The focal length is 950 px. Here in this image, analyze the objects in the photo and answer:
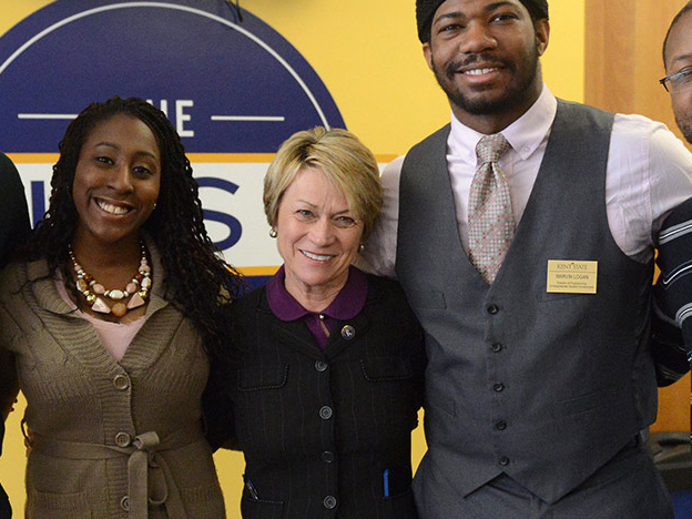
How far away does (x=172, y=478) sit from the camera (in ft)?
6.18

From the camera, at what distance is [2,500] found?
1867mm

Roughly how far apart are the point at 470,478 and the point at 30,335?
0.91m

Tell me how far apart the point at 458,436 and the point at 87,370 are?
734 millimetres

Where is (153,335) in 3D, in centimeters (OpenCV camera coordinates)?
(-39, 15, 190)

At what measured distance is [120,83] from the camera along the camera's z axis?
3207mm

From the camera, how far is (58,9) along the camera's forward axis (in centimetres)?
309

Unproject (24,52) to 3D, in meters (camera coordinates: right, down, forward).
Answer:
(-1.06, -0.69, 3.06)

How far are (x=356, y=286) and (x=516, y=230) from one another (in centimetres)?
33

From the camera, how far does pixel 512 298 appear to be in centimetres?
183

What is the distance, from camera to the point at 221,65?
3326mm

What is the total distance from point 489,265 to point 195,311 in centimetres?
60

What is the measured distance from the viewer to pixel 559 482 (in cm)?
181

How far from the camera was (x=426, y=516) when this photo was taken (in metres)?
1.91

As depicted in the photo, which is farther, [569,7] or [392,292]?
[569,7]

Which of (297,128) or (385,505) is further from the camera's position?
(297,128)

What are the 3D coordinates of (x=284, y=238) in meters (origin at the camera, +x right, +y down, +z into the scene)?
(-0.13, -0.04, 1.90)

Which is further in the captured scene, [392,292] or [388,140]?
[388,140]

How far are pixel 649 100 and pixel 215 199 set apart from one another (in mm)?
1778

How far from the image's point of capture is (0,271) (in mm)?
1950

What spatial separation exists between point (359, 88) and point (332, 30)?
232 millimetres
